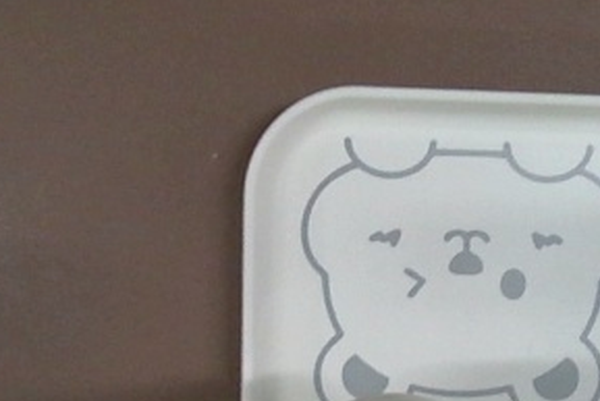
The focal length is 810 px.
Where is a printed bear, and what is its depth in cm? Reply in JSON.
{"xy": [466, 262], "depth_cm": 25.6}
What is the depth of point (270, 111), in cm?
25.1
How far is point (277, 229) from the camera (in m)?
0.25
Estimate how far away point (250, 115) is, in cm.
25.1
